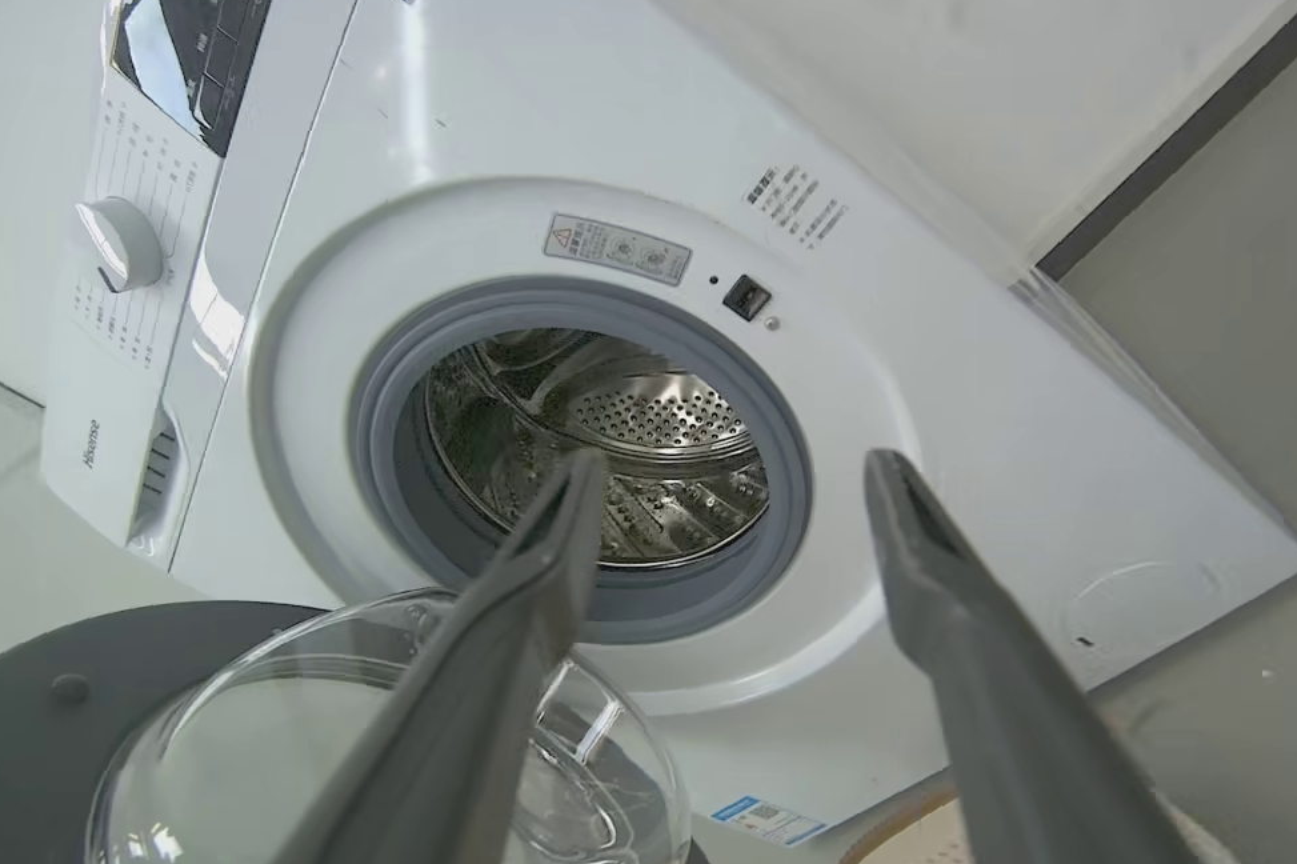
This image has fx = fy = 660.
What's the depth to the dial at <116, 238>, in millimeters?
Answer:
~380mm
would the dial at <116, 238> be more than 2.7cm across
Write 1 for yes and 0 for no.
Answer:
1
